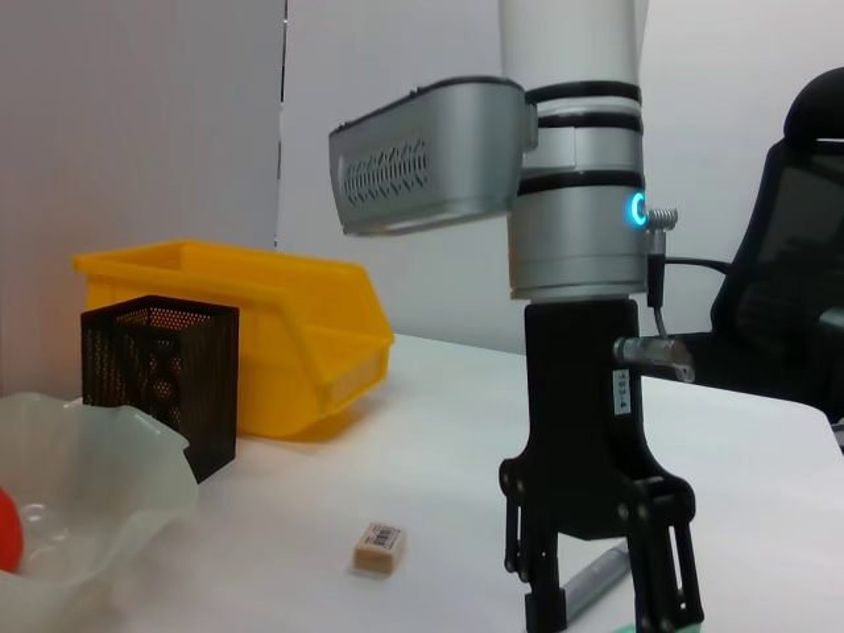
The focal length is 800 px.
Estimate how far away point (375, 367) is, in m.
0.661
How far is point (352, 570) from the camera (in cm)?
44.0
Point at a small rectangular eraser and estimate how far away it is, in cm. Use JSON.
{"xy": [379, 547], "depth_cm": 43.6}
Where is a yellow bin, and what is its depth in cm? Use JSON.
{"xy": [309, 293], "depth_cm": 69.4}
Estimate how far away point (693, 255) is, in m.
2.504
